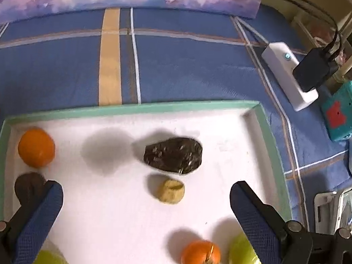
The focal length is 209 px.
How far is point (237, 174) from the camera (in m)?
0.208
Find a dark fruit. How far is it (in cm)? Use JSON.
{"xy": [173, 155], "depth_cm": 18.5}
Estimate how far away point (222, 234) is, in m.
0.179
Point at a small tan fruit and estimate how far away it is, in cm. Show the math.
Pixel: (170, 189)
Endpoints: (167, 204), (174, 179)
Size in pixels = √((174 − 167)² + (204 − 179)²) = 26 px
True size ≈ 2.3 cm
Distance from the camera = focal length × true size / size in pixels = 209 × 2.3 / 26 = 18.5 cm
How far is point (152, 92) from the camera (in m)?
0.239
